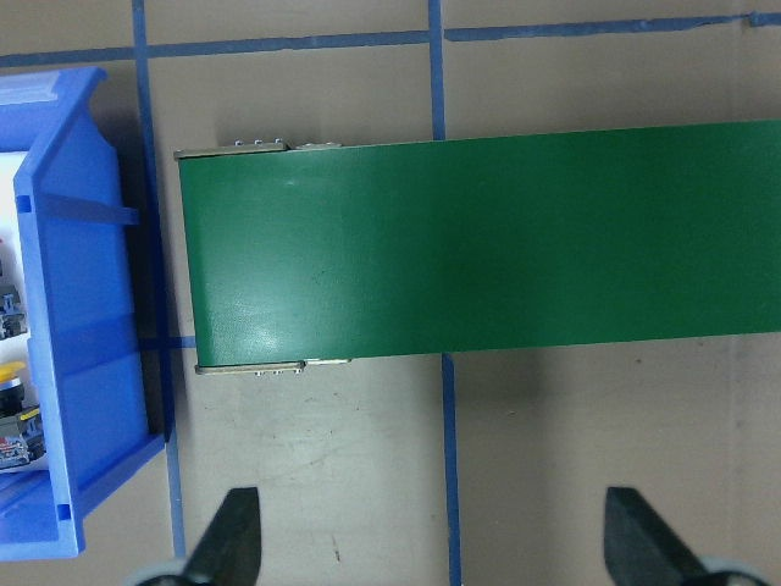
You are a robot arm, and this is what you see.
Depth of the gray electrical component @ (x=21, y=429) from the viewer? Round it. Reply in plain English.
The distance between the lens and the gray electrical component @ (x=21, y=429) is 17 inches.
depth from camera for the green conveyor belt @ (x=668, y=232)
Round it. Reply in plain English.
The green conveyor belt @ (x=668, y=232) is at a depth of 16 inches.
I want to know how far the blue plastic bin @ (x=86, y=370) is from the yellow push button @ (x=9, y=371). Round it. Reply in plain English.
A straight line from the blue plastic bin @ (x=86, y=370) to the yellow push button @ (x=9, y=371) would be 4 inches long.
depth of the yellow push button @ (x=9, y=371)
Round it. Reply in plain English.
The picture puts the yellow push button @ (x=9, y=371) at a depth of 17 inches.
